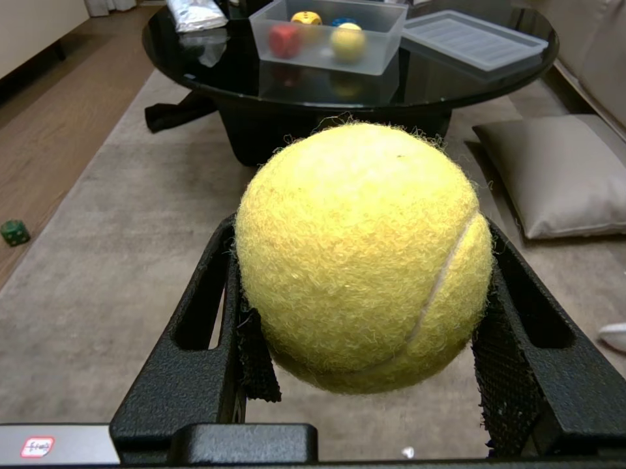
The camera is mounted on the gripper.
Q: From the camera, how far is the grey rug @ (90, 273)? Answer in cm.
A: The estimated depth of the grey rug @ (90, 273) from the camera is 96.5 cm.
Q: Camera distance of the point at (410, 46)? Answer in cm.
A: From where the picture was taken, the point at (410, 46) is about 85.1 cm away.
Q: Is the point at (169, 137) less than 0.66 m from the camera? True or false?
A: false
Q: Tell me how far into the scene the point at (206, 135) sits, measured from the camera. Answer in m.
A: The estimated depth of the point at (206, 135) from the camera is 1.405 m.
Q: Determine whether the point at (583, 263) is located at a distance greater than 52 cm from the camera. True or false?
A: true
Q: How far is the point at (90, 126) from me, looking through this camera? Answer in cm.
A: Measured from the camera, the point at (90, 126) is 146.9 cm away.
